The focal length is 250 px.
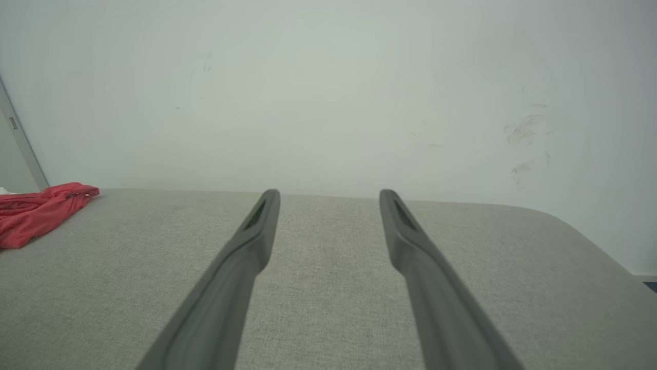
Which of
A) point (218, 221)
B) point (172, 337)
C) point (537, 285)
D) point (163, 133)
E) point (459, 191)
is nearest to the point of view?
point (172, 337)

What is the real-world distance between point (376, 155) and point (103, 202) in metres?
0.601

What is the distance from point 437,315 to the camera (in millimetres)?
61

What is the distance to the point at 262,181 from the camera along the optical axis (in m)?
0.693

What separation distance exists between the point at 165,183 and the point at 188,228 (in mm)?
454

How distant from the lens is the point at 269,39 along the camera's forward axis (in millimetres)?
558

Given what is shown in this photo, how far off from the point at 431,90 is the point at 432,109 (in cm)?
4.1

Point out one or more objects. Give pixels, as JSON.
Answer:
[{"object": "garment", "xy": [36, 210]}]

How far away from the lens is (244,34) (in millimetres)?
562

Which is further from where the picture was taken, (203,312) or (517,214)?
(517,214)

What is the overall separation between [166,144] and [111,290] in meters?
0.521

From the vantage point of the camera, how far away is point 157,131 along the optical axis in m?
0.687

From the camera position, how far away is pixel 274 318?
24.4 cm

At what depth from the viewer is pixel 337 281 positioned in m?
0.285

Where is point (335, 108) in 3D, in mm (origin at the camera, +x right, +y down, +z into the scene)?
(21, -176, 593)

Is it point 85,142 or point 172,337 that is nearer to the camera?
point 172,337

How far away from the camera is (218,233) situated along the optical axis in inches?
14.77

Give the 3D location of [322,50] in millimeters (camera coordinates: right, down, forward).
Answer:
(-11, -292, 551)
